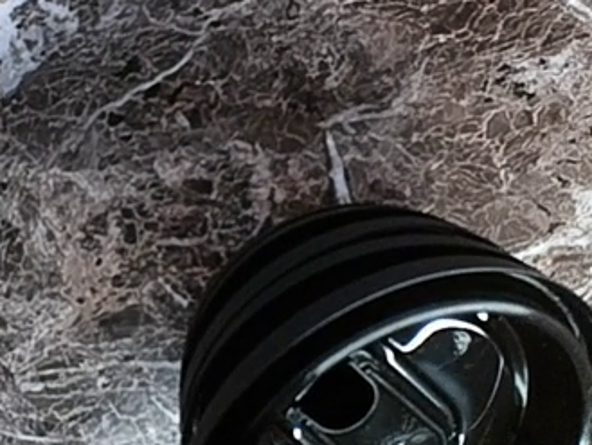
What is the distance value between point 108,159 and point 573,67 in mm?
147

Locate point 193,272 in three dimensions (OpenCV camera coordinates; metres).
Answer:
(-0.028, 0.014, 0.169)

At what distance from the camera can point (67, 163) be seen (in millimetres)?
157

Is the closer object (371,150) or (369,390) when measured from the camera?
(369,390)

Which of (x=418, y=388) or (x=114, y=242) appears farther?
(x=114, y=242)

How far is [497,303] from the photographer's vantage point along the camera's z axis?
3.81 inches

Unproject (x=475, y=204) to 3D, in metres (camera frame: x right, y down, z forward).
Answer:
(0.055, -0.005, 0.184)

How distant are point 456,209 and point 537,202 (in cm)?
3.0

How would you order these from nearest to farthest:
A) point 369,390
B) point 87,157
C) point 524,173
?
1. point 369,390
2. point 87,157
3. point 524,173

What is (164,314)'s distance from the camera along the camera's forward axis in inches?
6.68

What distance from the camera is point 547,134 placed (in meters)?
0.19

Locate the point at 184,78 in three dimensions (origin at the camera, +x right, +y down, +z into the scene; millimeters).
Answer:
(-30, -38, 160)

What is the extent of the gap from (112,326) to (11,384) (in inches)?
1.44

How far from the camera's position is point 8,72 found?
0.490ft

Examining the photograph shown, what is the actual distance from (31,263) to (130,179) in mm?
37

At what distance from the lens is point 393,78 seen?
0.563 ft

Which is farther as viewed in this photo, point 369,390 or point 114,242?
point 114,242

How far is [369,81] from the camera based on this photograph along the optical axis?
0.559ft

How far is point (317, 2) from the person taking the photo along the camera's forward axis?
0.16 m

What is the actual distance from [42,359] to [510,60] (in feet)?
0.54

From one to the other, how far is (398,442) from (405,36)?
0.11m

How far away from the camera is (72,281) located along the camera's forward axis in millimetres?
163

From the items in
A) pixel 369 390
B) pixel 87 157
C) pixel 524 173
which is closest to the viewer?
pixel 369 390
